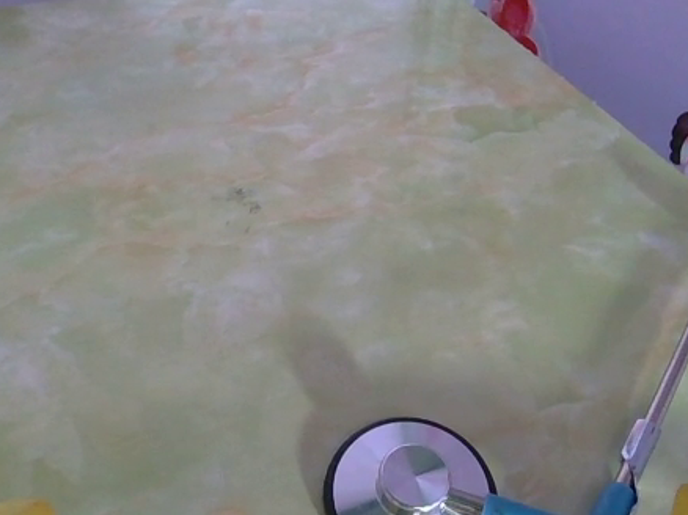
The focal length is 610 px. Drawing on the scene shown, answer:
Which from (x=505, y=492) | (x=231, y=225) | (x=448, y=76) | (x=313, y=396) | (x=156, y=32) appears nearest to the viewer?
(x=505, y=492)

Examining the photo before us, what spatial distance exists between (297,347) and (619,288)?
11.8 cm

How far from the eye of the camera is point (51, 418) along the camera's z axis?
176mm

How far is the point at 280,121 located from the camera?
11.42 inches

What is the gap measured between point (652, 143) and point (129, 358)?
0.306 m

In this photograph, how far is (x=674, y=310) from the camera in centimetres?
21.2

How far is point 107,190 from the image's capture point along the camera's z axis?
0.822 ft

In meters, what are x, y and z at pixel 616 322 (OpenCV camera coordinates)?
(0.094, 0.022, 0.207)

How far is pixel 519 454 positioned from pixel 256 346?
8.7cm

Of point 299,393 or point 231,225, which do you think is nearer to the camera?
point 299,393

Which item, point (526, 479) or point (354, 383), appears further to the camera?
point (354, 383)

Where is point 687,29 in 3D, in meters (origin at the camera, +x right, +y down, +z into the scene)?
(0.176, -0.117, 0.313)

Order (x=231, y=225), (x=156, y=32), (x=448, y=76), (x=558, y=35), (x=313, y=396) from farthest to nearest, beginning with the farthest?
(x=558, y=35), (x=156, y=32), (x=448, y=76), (x=231, y=225), (x=313, y=396)

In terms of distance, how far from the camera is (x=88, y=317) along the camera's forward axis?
204 millimetres

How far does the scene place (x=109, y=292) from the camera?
212mm

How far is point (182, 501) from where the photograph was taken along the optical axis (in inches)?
6.30

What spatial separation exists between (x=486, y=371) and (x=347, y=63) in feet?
0.664

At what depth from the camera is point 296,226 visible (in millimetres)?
238

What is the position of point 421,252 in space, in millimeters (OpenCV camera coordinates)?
(29, -2, 230)

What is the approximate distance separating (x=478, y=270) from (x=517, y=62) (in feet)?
0.551

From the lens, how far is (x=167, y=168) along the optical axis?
26.2cm

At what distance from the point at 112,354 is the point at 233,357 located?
0.038 metres

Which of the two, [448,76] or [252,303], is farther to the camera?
[448,76]
